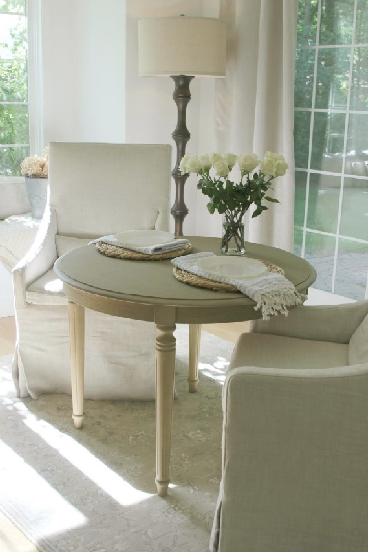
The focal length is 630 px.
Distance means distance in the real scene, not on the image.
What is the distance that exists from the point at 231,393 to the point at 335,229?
2.21 meters

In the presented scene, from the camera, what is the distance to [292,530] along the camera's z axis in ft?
5.48

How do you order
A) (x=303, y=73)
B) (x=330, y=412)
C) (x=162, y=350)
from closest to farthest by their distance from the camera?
1. (x=330, y=412)
2. (x=162, y=350)
3. (x=303, y=73)

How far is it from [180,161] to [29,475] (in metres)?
2.07

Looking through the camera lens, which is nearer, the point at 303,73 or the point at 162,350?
the point at 162,350

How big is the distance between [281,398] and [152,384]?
1193 millimetres

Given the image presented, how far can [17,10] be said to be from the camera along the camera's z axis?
13.1 ft

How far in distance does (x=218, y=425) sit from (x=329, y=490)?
0.98 m

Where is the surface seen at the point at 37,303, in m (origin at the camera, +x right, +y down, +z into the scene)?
(-0.61, 0.11, 2.64)

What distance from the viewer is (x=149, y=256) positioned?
2.30m

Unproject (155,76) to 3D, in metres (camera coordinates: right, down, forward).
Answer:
(-0.16, -1.12, 3.57)

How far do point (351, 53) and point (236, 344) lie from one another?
6.59ft

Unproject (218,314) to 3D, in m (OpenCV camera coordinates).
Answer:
(0.10, 0.11, 1.87)

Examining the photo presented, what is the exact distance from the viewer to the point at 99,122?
4.09m

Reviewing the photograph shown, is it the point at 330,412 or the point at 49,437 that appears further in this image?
the point at 49,437

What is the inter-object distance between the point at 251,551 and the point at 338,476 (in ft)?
1.04

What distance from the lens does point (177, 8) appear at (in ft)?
12.9

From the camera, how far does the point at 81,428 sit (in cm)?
253

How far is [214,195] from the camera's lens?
219cm

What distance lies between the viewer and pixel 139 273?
7.02 ft

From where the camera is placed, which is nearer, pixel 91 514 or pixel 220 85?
pixel 91 514

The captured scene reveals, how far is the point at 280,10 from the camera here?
11.4 ft

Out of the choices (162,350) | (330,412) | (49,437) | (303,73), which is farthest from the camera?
(303,73)
